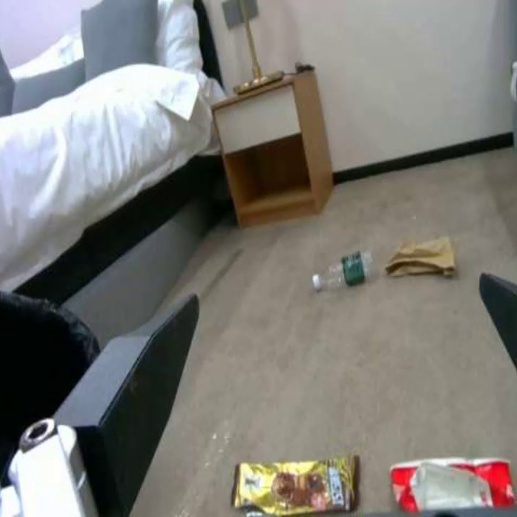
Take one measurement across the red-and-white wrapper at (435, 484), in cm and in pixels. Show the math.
Real size ≈ 15.7 cm
Edge pixels: (392, 487), (510, 480)
Apparent size = √((510 − 392)² + (487 − 480)²) = 118 px
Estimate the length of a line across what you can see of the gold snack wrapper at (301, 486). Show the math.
Real size ≈ 20.2 cm
Edge pixels: (232, 491), (356, 483)
Apparent size = √((356 − 232)² + (491 − 483)²) = 124 px
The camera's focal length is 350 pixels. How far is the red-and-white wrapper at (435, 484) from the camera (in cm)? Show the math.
Depth = focal length × real size ÷ apparent size = 350 × 15.7 ÷ 118 = 46.6 cm
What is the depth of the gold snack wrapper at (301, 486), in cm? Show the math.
Depth = focal length × real size ÷ apparent size = 350 × 20.2 ÷ 124 = 57.0 cm
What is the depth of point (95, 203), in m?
0.972
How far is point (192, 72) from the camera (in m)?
1.604
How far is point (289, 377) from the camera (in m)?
0.782
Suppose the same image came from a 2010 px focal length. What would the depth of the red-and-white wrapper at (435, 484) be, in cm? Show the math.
Depth = focal length × real size ÷ apparent size = 2010 × 15.7 ÷ 118 = 267.4 cm
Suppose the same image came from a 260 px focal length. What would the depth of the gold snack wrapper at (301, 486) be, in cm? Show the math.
Depth = focal length × real size ÷ apparent size = 260 × 20.2 ÷ 124 = 42.4 cm
